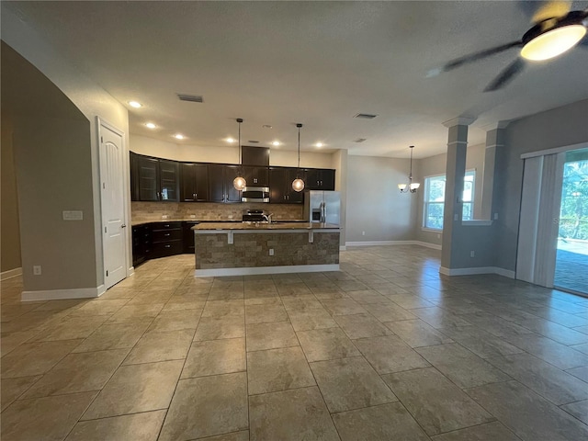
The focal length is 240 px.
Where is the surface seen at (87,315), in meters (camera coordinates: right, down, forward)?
(-2.41, 1.11, 2.79)

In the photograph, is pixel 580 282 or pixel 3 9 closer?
pixel 3 9

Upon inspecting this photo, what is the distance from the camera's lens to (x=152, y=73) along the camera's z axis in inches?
118

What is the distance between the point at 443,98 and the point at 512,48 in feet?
3.99

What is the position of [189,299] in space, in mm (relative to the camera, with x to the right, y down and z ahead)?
(-1451, 1093, 3320)

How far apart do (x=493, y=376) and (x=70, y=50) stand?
507 cm

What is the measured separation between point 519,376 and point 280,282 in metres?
2.96

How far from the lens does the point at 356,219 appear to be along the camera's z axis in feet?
26.1

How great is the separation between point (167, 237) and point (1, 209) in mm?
2664

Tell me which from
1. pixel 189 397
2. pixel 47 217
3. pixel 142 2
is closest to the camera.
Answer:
pixel 189 397

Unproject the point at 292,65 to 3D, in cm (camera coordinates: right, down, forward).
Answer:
(-2, -178, 275)

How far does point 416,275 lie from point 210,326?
3.87 metres

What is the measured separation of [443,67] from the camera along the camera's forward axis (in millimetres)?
2721

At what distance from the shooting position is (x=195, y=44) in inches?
95.7

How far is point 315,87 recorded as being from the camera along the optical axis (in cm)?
327

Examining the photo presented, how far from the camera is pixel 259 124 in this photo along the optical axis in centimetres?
485

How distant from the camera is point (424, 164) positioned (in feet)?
26.5

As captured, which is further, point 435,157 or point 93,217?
point 435,157

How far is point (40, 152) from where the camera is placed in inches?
122

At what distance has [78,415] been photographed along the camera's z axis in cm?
149

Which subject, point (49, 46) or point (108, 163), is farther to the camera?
point (108, 163)

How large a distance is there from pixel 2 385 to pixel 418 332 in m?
3.51

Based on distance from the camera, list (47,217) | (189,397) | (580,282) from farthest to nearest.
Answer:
(580,282)
(47,217)
(189,397)
